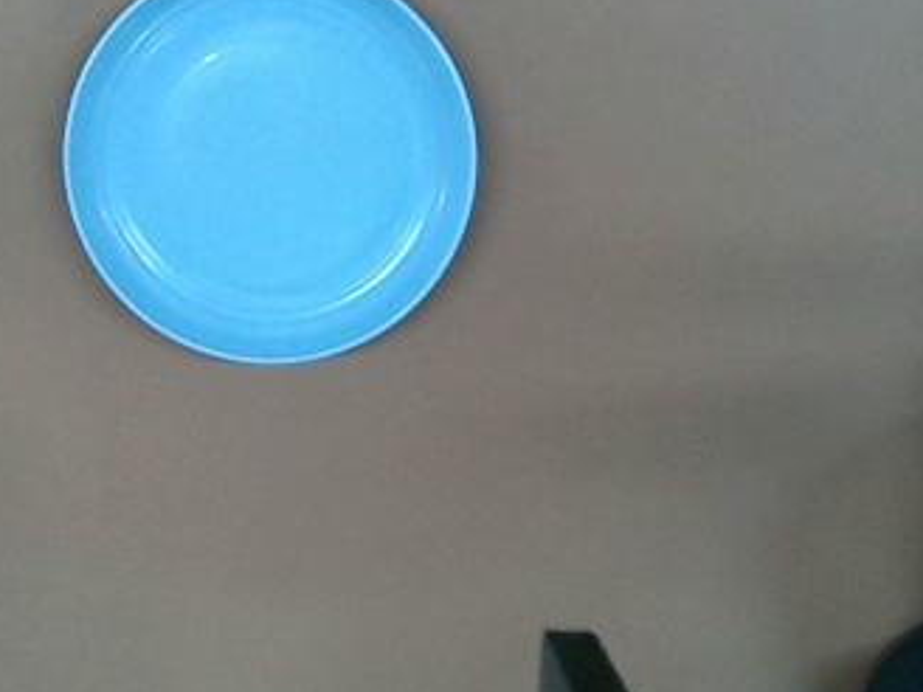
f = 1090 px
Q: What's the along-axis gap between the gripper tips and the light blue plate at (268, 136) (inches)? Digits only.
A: 15.3
